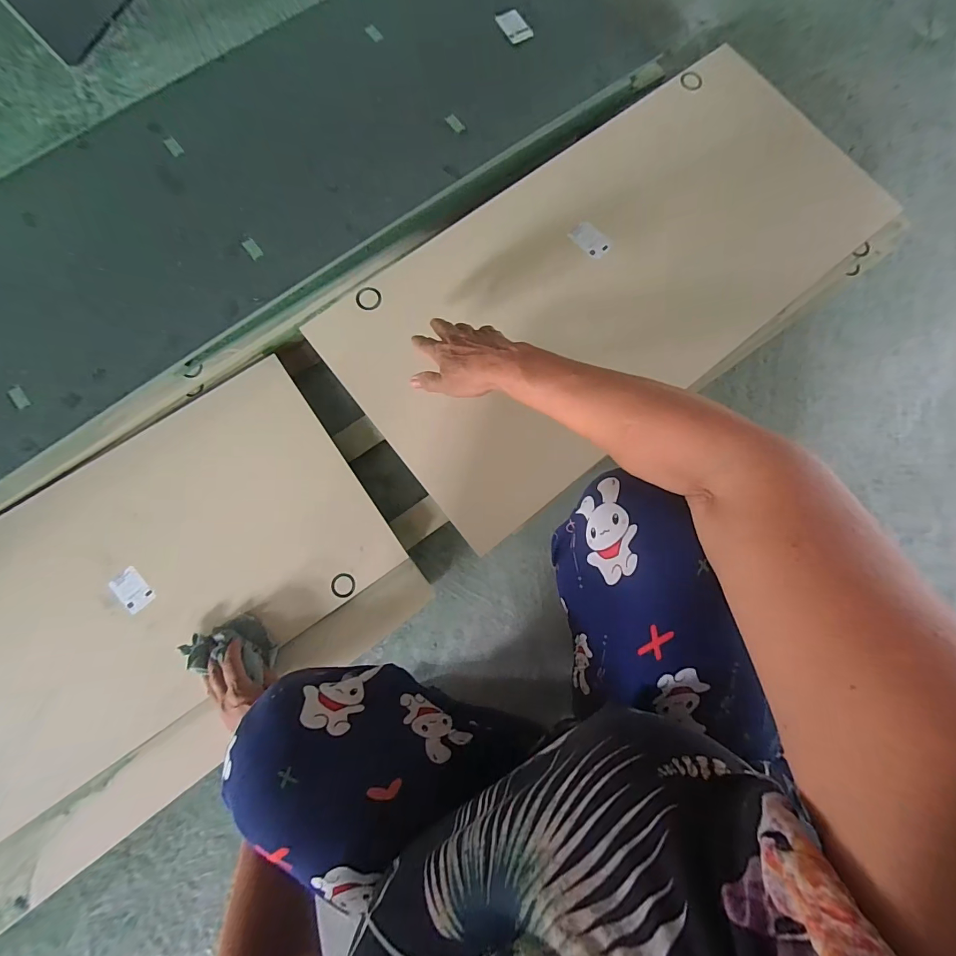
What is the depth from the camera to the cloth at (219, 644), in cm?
53.7
